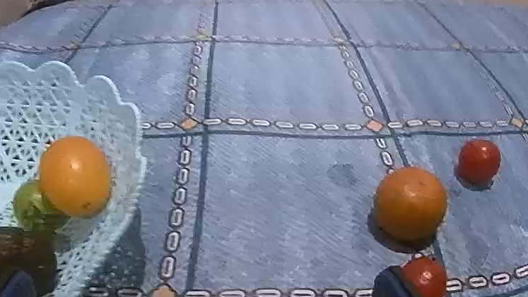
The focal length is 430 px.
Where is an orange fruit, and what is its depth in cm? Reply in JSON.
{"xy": [72, 165], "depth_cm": 19.8}
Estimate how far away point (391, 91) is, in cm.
31.1
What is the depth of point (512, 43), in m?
0.372
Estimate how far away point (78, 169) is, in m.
0.198
